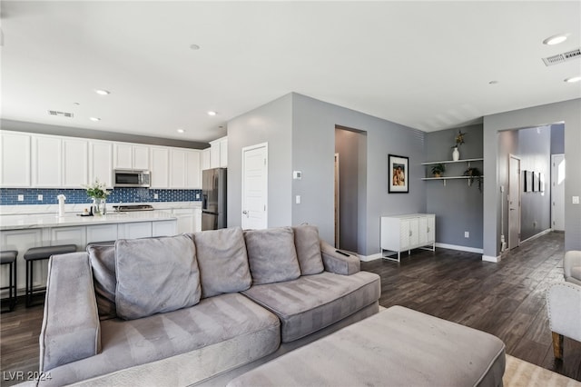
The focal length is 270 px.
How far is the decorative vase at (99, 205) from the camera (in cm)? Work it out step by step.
Edges: (99, 198), (99, 215)
True size: about 27.4 cm
Apparent size = 215 - 198 = 17 px
Depth = focal length * true size / apparent size = 270 * 27.4 / 17 = 435.2 cm
